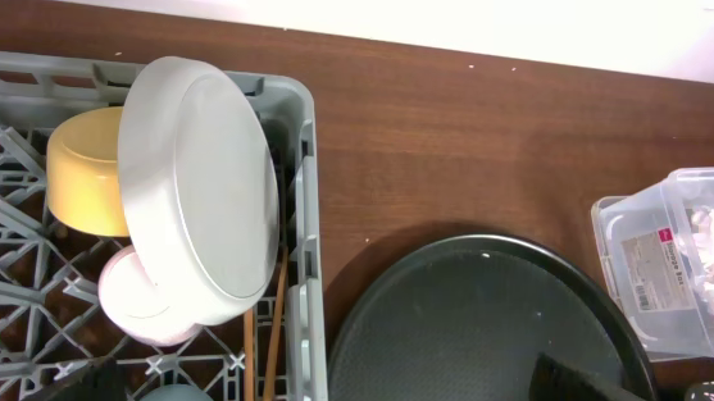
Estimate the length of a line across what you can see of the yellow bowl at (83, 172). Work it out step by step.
True size ~ 8.7 cm
Opposite edges: (82, 113), (88, 234)
Size in pixels = sqrt((88 - 82)**2 + (234 - 113)**2) = 121 px
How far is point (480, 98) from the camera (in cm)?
51.4
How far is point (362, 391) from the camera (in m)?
0.383
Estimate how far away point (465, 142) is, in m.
0.490
